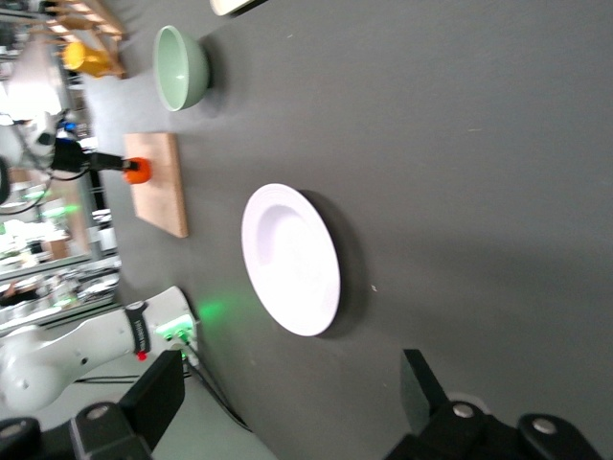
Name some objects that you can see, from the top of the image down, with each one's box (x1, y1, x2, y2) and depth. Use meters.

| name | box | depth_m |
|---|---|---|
| wooden dish rack | [21, 0, 126, 79] | 1.009 |
| green bowl | [154, 25, 209, 111] | 0.671 |
| yellow mug | [62, 41, 112, 78] | 0.917 |
| wooden cutting board | [125, 132, 188, 238] | 0.938 |
| white plate | [241, 184, 340, 336] | 0.550 |

